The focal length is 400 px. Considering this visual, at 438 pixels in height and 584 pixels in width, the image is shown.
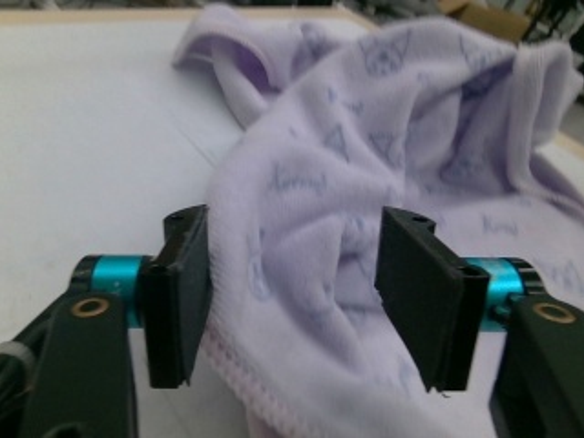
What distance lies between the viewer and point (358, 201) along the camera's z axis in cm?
17.8

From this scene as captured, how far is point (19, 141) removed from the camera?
7.25 inches

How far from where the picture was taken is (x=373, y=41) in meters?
0.217

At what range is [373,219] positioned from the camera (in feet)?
0.591

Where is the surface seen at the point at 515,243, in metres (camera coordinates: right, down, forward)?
(0.118, 0.013, 0.221)

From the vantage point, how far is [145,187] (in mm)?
189

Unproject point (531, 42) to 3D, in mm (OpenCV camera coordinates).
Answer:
(1427, -1056, 2495)

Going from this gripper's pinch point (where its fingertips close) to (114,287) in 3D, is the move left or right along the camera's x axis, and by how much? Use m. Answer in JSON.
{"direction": "left", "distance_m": 0.033}

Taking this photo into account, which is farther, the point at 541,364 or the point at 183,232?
the point at 183,232

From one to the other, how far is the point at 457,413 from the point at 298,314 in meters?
0.070

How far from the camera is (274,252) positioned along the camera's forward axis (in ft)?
0.454

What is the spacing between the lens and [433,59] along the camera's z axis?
0.226 metres

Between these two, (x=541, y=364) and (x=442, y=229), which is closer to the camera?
(x=541, y=364)

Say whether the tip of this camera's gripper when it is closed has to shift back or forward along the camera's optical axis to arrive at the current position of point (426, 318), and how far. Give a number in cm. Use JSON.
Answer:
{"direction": "back", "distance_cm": 3.1}

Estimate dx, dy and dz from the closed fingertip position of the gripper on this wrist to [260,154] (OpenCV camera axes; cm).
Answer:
(-1.2, -3.3, 4.5)

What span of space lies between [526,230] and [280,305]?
17.3 cm

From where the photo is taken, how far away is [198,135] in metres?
0.231

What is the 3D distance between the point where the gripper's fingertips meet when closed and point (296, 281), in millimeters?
21

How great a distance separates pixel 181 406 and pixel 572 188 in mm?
263

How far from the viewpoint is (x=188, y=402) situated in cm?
12.7

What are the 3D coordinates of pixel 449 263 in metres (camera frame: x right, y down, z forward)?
(0.029, 0.008, 0.076)

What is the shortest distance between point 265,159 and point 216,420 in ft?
0.314

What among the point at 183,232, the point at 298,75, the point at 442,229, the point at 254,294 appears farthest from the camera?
the point at 298,75

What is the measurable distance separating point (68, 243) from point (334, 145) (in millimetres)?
125

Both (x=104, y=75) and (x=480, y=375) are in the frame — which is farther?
(x=104, y=75)

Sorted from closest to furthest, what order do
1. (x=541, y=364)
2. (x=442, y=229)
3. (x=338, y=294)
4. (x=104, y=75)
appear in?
(x=541, y=364), (x=338, y=294), (x=442, y=229), (x=104, y=75)

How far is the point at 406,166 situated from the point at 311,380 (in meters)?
0.162
